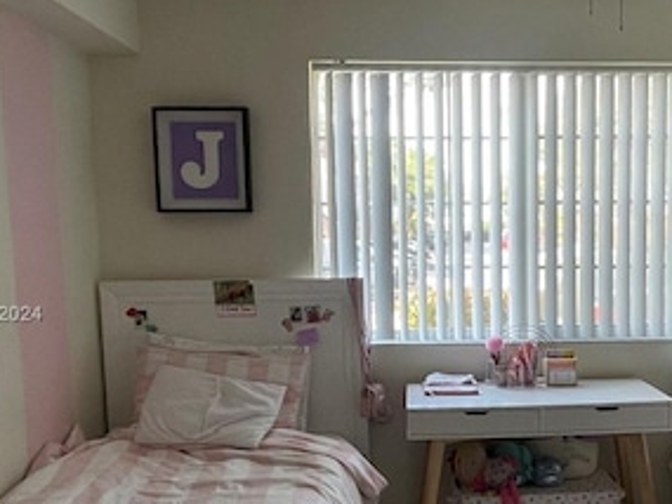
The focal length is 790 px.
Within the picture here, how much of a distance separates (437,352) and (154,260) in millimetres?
1199

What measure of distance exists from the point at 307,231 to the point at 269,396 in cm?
71

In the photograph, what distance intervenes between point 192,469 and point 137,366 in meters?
0.75

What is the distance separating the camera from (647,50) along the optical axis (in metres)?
3.13

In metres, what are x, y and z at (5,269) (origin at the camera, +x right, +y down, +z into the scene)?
(-0.98, 0.07, 2.68)

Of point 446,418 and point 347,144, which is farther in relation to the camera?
point 347,144

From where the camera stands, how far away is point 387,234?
3284 millimetres

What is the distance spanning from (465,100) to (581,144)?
510 millimetres

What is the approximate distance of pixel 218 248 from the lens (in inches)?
133

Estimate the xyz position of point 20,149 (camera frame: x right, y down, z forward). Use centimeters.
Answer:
(-98, -31, 282)

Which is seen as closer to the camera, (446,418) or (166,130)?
(446,418)

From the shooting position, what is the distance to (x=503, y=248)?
3244 millimetres

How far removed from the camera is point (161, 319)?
3329 millimetres

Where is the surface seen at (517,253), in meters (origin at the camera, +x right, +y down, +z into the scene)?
(0.76, 0.00, 3.22)

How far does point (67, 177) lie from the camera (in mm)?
3157

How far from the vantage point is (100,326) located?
3336mm

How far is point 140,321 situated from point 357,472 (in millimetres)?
1131

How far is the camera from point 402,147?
3.29 meters

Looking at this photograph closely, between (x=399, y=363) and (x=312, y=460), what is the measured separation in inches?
29.1

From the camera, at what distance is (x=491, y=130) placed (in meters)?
3.23
